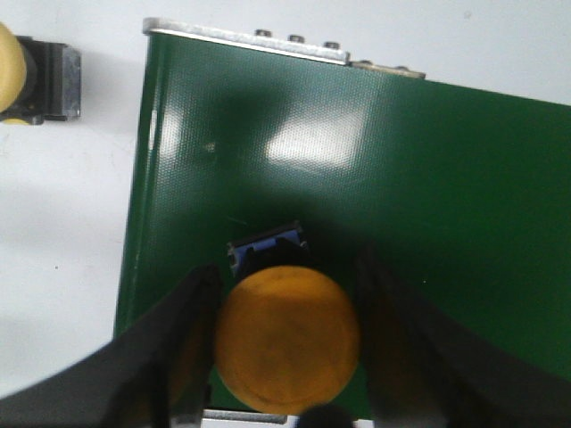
- I'd like to know which is nearer the camera: the spot at pixel column 330, row 98 or the spot at pixel column 82, row 219. Return JSON.
- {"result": "spot at pixel column 330, row 98"}
- Find the depth of the spot at pixel column 130, row 167. Give it in centimeters. Return JSON.
- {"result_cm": 23.8}
- Looking at this photo, is the spot at pixel column 152, row 86 or the spot at pixel column 103, row 114 farther from where the picture was taken? Return JSON.
- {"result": "spot at pixel column 103, row 114"}
- I want to know how far the spot at pixel column 256, row 79 is from the camera. Give it in centimeters. Return JSON.
- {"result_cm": 17.2}
- camera to the spot at pixel column 171, row 55 distance pls
Give it in centimeters. Return JSON.
- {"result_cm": 16.8}
- If I drew a straight line from the spot at pixel column 171, row 55 to the spot at pixel column 152, row 86, how long would it be, in centimeters? Return JSON.
- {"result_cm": 1.4}
